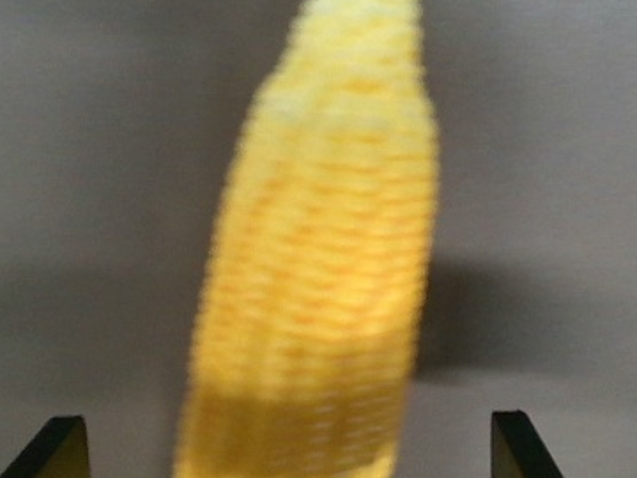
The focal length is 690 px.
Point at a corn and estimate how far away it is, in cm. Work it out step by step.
Position in the image: (303, 349)
Edges: (211, 255), (423, 286)
Apparent size = sqrt((423 - 211)^2 + (286 - 255)^2) = 214 px
Real size: about 4.1 cm
Depth = focal length * real size / apparent size = 690 * 4.1 / 214 = 13.2 cm
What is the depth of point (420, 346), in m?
0.18
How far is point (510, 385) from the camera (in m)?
0.18
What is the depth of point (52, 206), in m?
0.17
